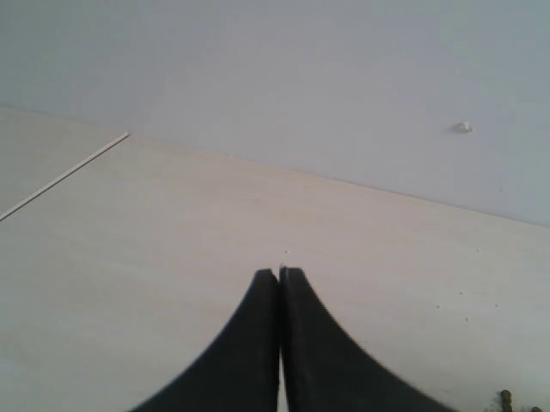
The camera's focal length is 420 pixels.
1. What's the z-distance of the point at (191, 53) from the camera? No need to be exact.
62 centimetres
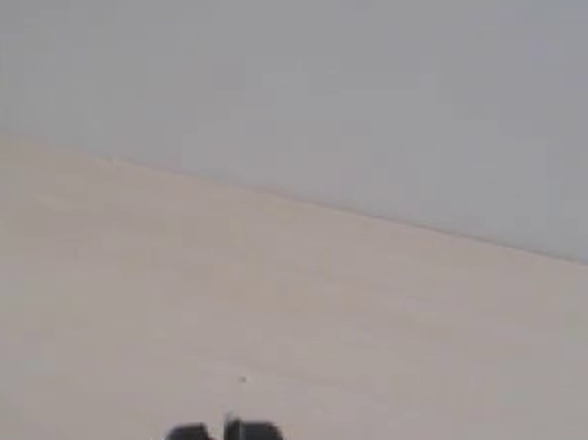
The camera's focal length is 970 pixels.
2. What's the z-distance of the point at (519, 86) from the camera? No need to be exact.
64 centimetres
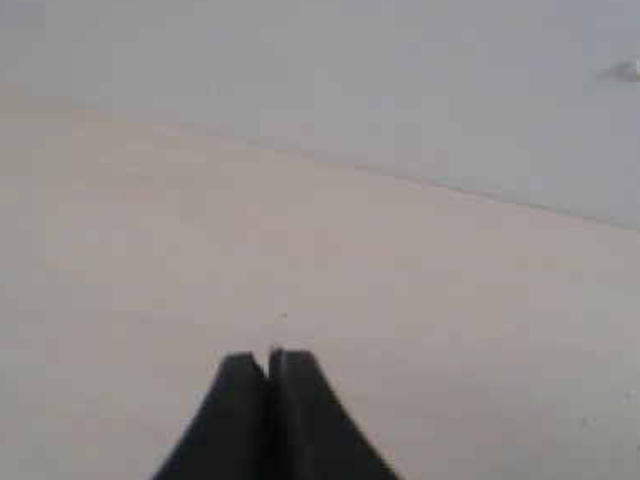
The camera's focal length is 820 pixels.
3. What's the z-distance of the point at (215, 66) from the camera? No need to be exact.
65 centimetres
